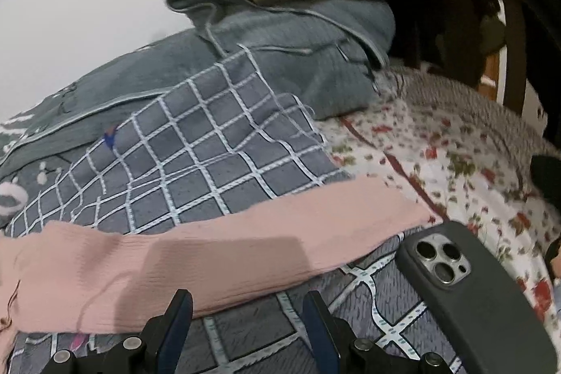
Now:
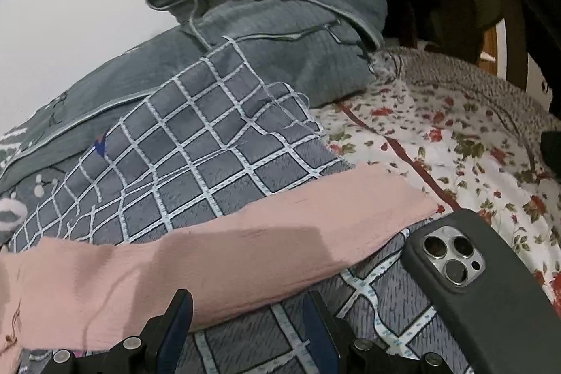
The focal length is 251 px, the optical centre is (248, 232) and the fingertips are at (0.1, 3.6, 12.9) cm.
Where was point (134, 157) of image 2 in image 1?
[143, 152]
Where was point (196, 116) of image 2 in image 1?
[206, 119]
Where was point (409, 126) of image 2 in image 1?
[406, 144]
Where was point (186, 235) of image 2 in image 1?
[193, 230]
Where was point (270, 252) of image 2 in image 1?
[275, 248]
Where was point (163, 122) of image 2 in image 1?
[175, 121]
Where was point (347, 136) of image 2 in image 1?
[349, 149]
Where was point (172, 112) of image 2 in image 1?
[184, 112]
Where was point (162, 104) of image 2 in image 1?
[175, 104]
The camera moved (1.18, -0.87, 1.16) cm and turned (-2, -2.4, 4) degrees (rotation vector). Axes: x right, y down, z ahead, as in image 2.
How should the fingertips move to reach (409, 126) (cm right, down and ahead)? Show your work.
In image 1: (406, 144)
Lens distortion: too large to triangulate
Depth ≈ 21.5 cm
Right of the camera ≈ 17.6 cm
Down from the camera ≈ -11.6 cm
Offset = (right, down, depth) - fingertips = (17.6, -11.6, 21.5) - (0.1, 3.6, 12.9) = (17.5, -15.2, 8.6) cm
Would the fingertips close on that exact spot? no
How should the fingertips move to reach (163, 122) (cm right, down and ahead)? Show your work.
In image 1: (175, 121)
Lens distortion: noticeable, but triangulation still works here
Corrected for the turn = (175, 121) rotated by (2, 2.4, -4) degrees = (177, 117)
Shift in x = 177 - 163 = 14 px
Pixels from centre = 177 - 248 = -71 px
Depth = (focal length · move right - pixels from centre · move ahead) / shift = (251 · 1.18 - (-71) · 1.16) / 14 = (296.18 - (-82.36)) / 14 = 378.54 / 14 = 27.0 cm
Right of the camera ≈ -10.2 cm
Down from the camera ≈ -13.3 cm
Offset = (right, down, depth) - fingertips = (-10.2, -13.3, 27.0) - (0.1, 3.6, 12.9) = (-10.3, -16.9, 14.1) cm
Would the fingertips close on that exact spot? no
